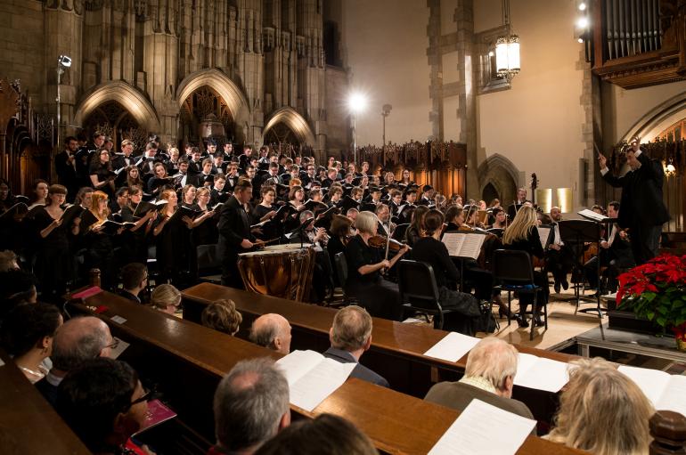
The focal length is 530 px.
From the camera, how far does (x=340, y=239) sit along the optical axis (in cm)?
626

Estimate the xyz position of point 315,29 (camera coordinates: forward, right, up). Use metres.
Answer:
(17.47, -0.90, 6.55)

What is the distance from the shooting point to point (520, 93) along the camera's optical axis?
14289 millimetres

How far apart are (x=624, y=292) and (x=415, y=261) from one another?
163 cm

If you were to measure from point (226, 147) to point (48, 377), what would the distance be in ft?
32.8

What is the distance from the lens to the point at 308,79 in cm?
1712

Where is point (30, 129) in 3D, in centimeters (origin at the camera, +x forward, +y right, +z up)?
(953, -564, 177)

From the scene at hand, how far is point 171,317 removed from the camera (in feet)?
10.9

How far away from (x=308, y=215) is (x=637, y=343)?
14.6 ft

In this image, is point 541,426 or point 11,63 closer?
point 541,426

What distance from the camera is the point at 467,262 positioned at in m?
6.14

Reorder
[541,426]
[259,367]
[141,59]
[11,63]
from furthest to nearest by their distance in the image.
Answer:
[141,59]
[11,63]
[541,426]
[259,367]

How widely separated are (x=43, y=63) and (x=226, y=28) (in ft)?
17.2

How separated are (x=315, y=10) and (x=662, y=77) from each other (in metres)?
10.7

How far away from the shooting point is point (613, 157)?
1202 cm

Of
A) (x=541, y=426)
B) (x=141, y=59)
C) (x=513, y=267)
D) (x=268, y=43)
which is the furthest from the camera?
(x=268, y=43)

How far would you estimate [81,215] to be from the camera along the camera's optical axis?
621 centimetres

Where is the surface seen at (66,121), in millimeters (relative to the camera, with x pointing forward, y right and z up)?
(11977, -6279, 2406)

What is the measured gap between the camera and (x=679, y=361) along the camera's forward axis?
11.9 feet

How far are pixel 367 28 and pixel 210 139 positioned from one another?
7.47 m

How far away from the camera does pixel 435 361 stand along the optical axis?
2.48 m

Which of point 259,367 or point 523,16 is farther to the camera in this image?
point 523,16

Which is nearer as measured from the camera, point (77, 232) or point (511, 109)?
point (77, 232)
